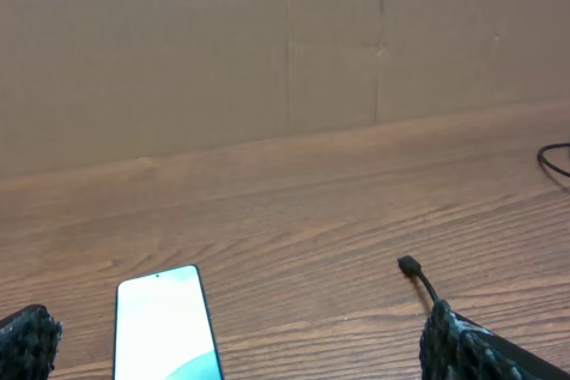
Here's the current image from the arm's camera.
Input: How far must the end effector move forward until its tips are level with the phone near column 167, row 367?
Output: approximately 12.0 cm
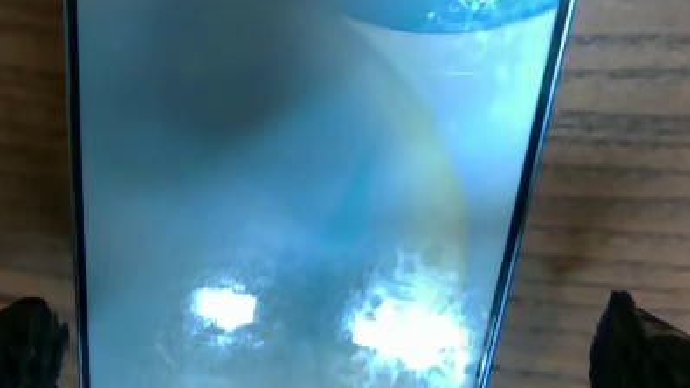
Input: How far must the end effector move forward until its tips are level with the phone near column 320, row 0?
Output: approximately 1.3 cm
